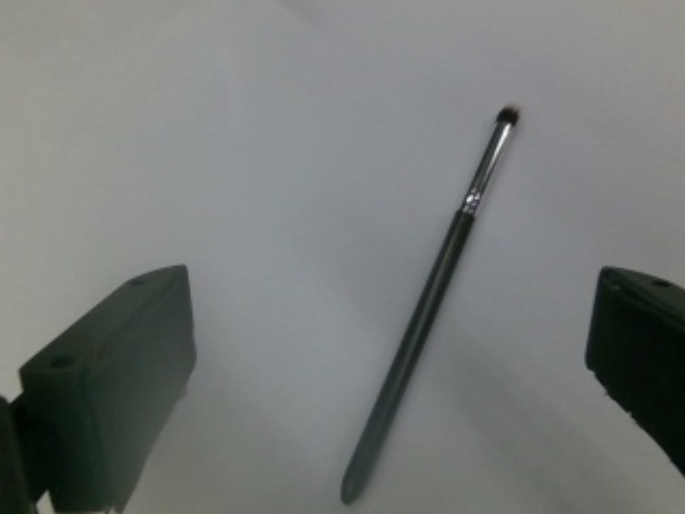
Question: Given the loose makeup brush seen at (431, 300) and the point at (140, 243), return the one farther from the camera.
Answer: The point at (140, 243).

Question: Given the point at (531, 485) and the point at (65, 183), return the one farther from the camera.
Answer: The point at (65, 183).

Question: Given the point at (35, 356) and the point at (478, 174), return the one farther from the camera.
Answer: The point at (478, 174).

Question: Given the point at (313, 345) and the point at (46, 204), return the one farther from the camera.
Answer: The point at (46, 204).

